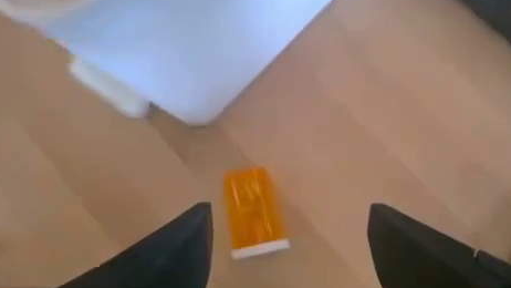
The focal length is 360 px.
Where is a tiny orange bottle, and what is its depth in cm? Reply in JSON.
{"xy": [253, 212], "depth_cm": 29.2}
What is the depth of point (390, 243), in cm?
9.0
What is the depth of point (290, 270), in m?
0.300
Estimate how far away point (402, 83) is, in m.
0.316
